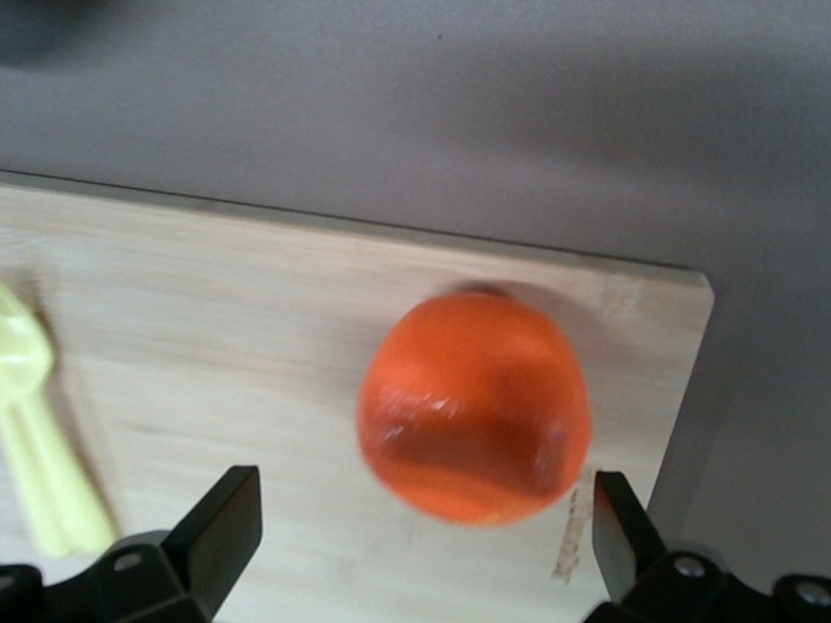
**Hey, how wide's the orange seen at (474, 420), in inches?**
Approx. 2.8 inches.

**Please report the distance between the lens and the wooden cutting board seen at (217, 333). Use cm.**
Approx. 22.6 centimetres.

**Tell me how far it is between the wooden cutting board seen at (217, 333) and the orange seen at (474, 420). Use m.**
Approx. 0.125 metres.

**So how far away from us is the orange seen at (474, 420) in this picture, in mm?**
Approx. 156 millimetres.

